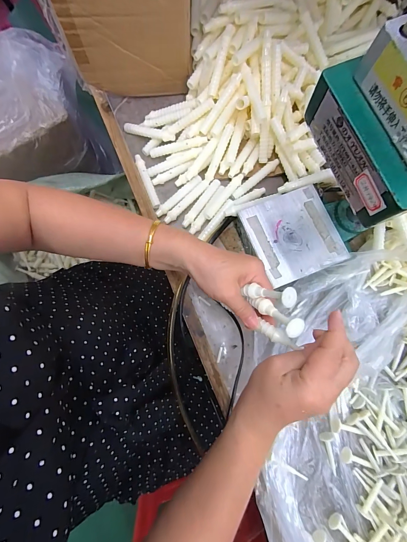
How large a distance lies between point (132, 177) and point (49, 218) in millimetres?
163

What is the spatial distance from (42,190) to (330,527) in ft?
1.767

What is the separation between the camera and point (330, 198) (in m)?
0.426

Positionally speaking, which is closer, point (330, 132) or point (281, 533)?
point (330, 132)

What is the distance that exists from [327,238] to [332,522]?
1.204 ft

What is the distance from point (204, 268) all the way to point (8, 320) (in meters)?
0.171

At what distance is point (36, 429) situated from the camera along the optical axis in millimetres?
172

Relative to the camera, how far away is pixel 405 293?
15.58 inches

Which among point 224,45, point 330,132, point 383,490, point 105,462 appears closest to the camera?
point 330,132

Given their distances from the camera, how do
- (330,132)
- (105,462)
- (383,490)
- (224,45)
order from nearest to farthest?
(330,132) < (105,462) < (383,490) < (224,45)

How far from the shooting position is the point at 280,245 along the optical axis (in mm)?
375

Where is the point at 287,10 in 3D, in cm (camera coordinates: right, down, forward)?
(12.8, -40.1, 41.3)

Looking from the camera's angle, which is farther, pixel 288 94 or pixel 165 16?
pixel 288 94

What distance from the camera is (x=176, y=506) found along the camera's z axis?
0.847 ft

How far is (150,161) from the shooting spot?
0.442 metres

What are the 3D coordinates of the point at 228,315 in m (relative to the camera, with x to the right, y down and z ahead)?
(0.038, 0.067, 0.403)

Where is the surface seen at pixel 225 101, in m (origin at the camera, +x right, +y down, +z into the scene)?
(0.032, -0.248, 0.394)

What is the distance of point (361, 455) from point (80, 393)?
371mm

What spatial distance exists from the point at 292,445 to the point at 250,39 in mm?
574

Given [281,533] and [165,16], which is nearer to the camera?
[281,533]

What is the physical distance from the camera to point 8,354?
170mm

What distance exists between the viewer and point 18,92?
683mm

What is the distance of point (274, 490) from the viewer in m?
0.325
